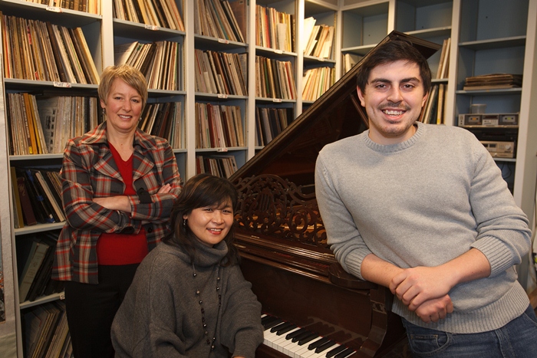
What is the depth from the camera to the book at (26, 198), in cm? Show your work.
Edges: (17, 178), (31, 225)
True size across the line of sight ≈ 25.6 cm
Apparent size = √((31 - 17)² + (225 - 178)²) = 49 px
Focal length ≈ 450 px
Distance from the camera = focal length · true size / apparent size = 450 · 25.6 / 49 = 235.1 cm
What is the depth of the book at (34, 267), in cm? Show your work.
Edges: (41, 241), (20, 303)
True size across the line of sight ≈ 34.1 cm
Apparent size = √((41 - 20)² + (303 - 241)²) = 65 px
Distance from the camera = focal length · true size / apparent size = 450 · 34.1 / 65 = 236.1 cm
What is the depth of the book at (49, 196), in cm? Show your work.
Edges: (36, 171), (63, 221)
True size across the line of sight ≈ 30.2 cm
Apparent size = √((63 - 36)² + (221 - 171)²) = 57 px
Distance from the camera = focal length · true size / apparent size = 450 · 30.2 / 57 = 238.4 cm
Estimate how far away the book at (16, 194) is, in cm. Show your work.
Edges: (14, 167), (19, 227)
True size across the line of sight ≈ 30.9 cm
Apparent size = √((19 - 14)² + (227 - 167)²) = 60 px
Distance from the camera = focal length · true size / apparent size = 450 · 30.9 / 60 = 231.8 cm
